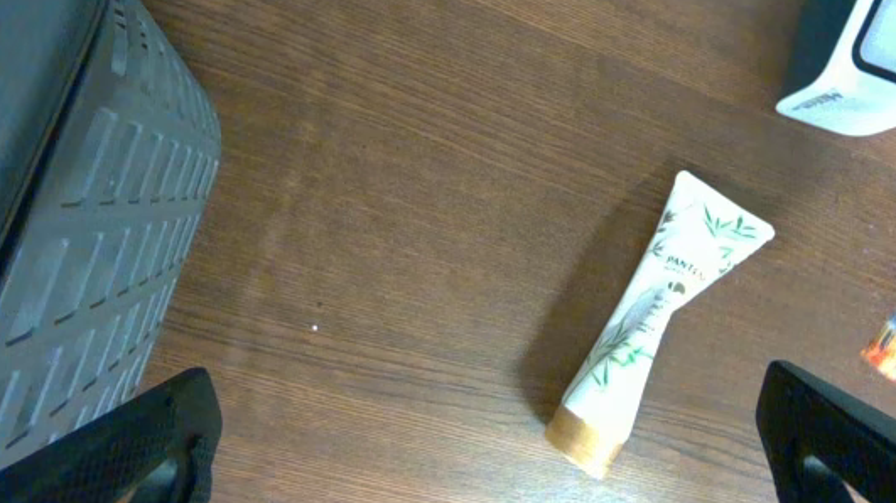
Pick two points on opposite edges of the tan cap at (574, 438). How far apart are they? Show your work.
Real span ≈ 4.4 cm
Opposite edges: (550, 423), (610, 461)
Span in pixels = √((610 − 550)² + (461 − 423)²) = 71 px
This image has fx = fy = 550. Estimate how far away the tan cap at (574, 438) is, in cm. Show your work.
Depth = focal length × real span / span in pixels = 550 × 4.4 / 71 = 34.1 cm
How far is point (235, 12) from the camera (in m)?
0.353
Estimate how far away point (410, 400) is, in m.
0.373
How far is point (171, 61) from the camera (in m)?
0.214
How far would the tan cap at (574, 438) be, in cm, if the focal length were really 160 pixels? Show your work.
Depth = focal length × real span / span in pixels = 160 × 4.4 / 71 = 9.9 cm
